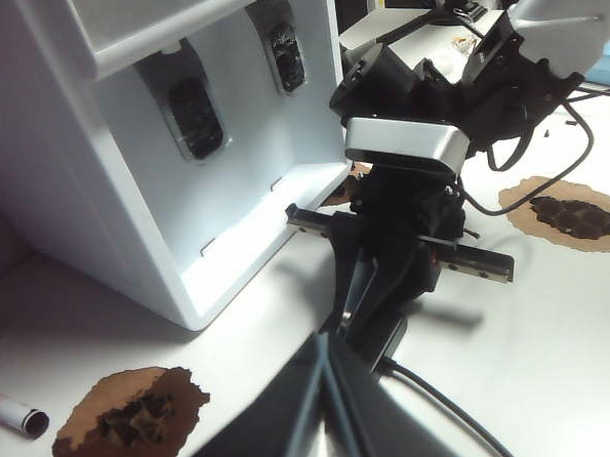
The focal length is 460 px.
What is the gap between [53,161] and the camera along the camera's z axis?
0.306m

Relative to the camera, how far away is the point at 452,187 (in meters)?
0.325

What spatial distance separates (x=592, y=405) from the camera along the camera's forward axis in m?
0.280

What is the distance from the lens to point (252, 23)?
13.93 inches

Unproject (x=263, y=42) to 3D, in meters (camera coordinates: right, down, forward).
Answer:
(-0.031, -0.140, 0.353)

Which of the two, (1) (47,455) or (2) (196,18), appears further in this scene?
(1) (47,455)

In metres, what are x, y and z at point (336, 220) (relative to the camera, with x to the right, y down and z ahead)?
(0.023, -0.006, 0.333)

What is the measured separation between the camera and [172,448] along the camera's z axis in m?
0.318

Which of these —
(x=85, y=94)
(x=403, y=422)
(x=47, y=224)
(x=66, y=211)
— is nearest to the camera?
(x=403, y=422)

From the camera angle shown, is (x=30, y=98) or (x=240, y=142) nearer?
(x=30, y=98)

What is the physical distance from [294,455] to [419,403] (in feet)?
0.864

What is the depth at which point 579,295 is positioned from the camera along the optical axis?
0.335 metres

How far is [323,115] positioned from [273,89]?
69 mm

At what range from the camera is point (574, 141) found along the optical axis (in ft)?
1.513

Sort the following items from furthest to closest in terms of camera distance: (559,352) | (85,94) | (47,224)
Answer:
(47,224)
(559,352)
(85,94)

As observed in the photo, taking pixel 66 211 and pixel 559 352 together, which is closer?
pixel 559 352

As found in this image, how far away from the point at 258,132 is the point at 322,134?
0.082m

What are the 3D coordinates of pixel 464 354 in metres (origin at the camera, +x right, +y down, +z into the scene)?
(0.111, 0.088, 0.321)

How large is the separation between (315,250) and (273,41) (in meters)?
0.179

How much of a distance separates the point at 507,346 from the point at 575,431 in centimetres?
6.4

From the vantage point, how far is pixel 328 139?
467 millimetres

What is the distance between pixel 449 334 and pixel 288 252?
0.163 meters

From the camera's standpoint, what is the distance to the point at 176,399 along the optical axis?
346 millimetres
